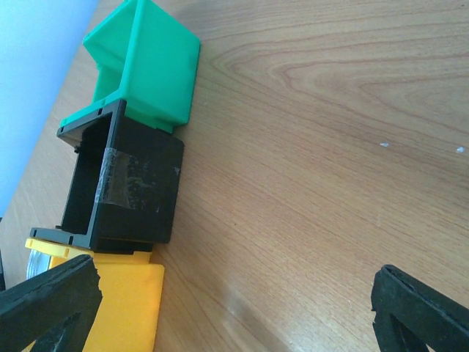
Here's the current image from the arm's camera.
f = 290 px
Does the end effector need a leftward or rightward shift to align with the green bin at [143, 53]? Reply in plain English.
To bring the tool in line with the green bin, nudge it left.
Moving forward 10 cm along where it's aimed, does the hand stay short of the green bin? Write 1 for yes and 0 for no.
1
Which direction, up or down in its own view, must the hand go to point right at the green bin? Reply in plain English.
From the wrist cam's viewpoint, getting the tool on the green bin means going up.
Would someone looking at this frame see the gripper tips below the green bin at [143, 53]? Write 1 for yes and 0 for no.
1.
